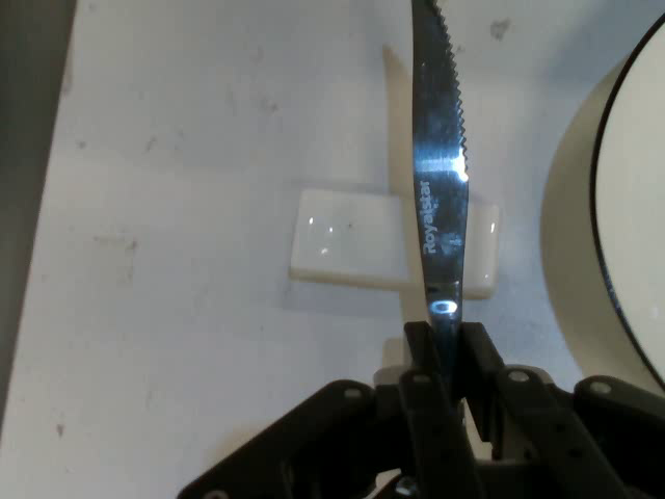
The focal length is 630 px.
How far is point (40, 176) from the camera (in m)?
0.28
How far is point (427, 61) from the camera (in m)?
0.17
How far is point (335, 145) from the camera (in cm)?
24.9
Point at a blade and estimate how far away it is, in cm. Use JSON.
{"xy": [440, 165], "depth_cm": 17.0}
